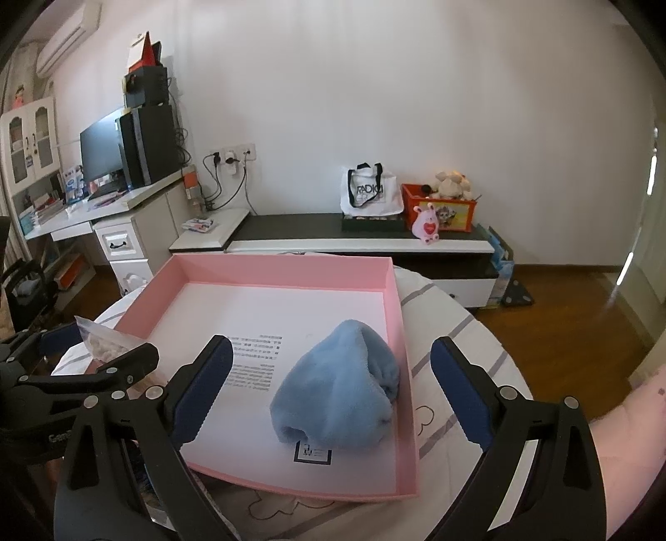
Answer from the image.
**i need the depth for the spot at pixel 222,225**
1.22 m.

**Give me the depth of the spot at pixel 117,292.**
1.47 m.

**How far is the spot at pixel 238,346 from the spot at pixel 212,226?**
1.13 m.

**Say how far the spot at pixel 222,225 is from the spot at pixel 117,292.**
1.19 m.

**From where the camera stands, is the spot at pixel 133,147 or the spot at pixel 292,203 closer?**
The spot at pixel 133,147.

**does the spot at pixel 238,346 exceed 0.6 m in distance from the camera
(yes/no)**
No.

**Can you measure the spot at pixel 133,147 to the spot at pixel 292,203?**
0.93 m.

**the depth at the spot at pixel 212,226?**
1.22 m.

